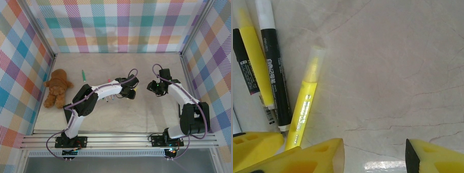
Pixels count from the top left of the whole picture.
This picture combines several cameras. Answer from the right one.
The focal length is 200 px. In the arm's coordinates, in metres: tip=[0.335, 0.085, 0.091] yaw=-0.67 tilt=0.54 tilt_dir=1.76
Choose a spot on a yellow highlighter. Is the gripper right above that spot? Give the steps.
Yellow highlighter: at (304, 98)
Spot straight below the gripper: (415, 105)
Offset right in the image ≈ -0.110 m
Offset up in the image ≈ -0.002 m
Image right, in the arm's axes = (cos(yaw), sin(yaw)) = (cos(-0.67), sin(-0.67)) = (0.784, -0.621)
Image up, in the arm's axes = (-sin(yaw), cos(yaw)) = (0.621, 0.784)
Move = offset right · image right + offset up · image up = -0.110 · (0.784, -0.621) + (-0.002) · (0.621, 0.784) = (-0.087, 0.067) m
Goal = tip + move = (0.335, 0.085) + (-0.087, 0.067) = (0.248, 0.152) m
Distance to move = √((-0.087)² + 0.067²) = 0.110 m
Lined up (within 0.02 m)? 0.110 ≥ 0.02, so no
